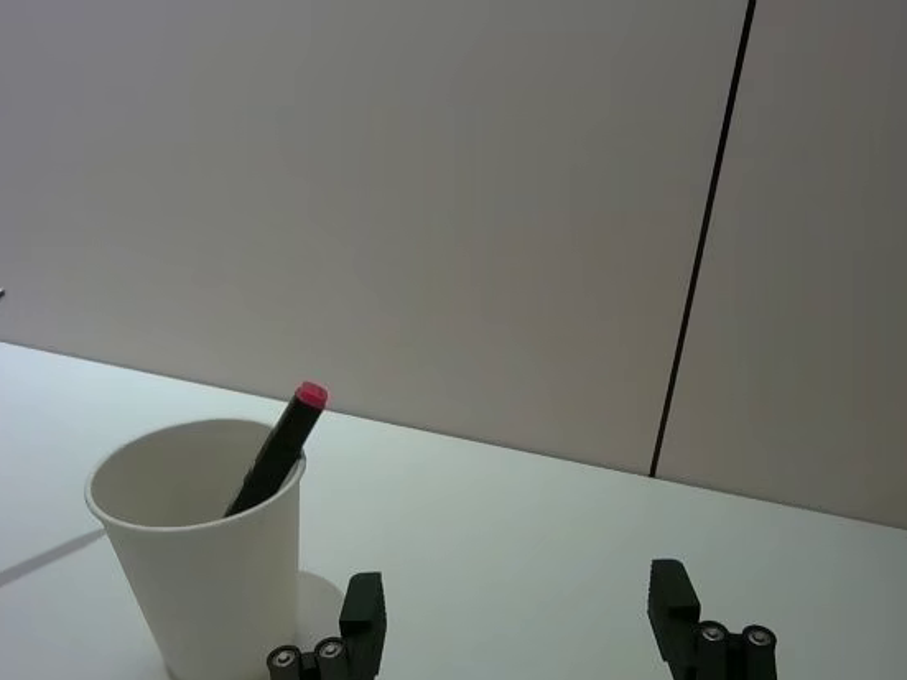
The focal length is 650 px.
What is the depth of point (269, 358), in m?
0.545
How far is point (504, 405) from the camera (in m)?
0.509
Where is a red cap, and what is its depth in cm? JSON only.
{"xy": [310, 394], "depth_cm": 28.3}
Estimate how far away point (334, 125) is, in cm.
44.1
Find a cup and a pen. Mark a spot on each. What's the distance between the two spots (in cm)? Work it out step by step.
Cup: pixel (211, 577), depth ≈ 26.6 cm
Pen: pixel (283, 445), depth ≈ 28.8 cm
Gap in the image plane ≈ 5.8 cm
Depth gap = 28.8 - 26.6 = 2.2 cm
Straight-line distance = √(gap in the image plane² + depth gap²) = √(5.8² + 2.2²) = 6.2 cm
